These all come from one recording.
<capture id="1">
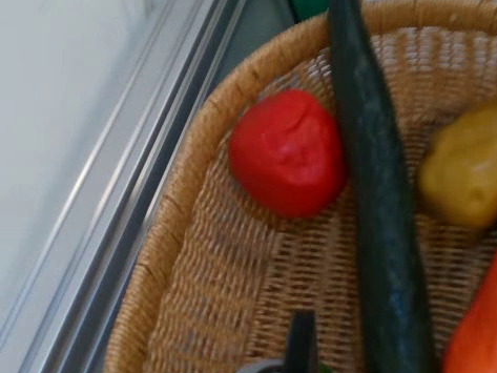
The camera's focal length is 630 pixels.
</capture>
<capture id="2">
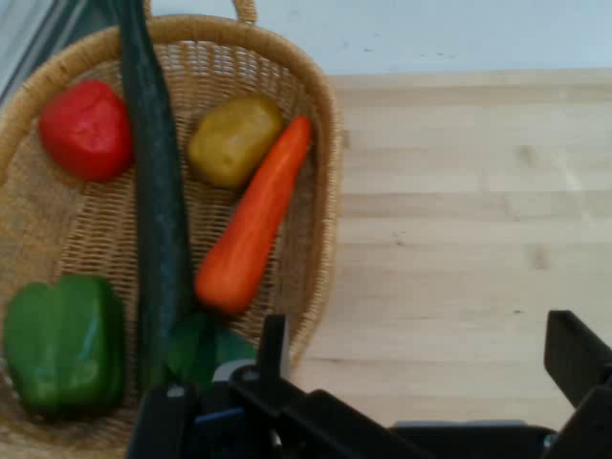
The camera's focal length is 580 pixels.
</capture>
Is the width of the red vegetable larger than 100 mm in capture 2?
no

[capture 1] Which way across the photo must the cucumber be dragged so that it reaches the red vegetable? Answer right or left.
left

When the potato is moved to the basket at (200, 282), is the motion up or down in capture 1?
down

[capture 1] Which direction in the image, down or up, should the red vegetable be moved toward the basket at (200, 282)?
down

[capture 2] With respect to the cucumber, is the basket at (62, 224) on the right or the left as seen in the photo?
left

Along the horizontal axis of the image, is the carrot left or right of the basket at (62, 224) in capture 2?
right

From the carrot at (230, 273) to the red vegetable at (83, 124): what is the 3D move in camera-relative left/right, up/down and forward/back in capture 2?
left by 115 mm, then up by 108 mm, then forward by 40 mm

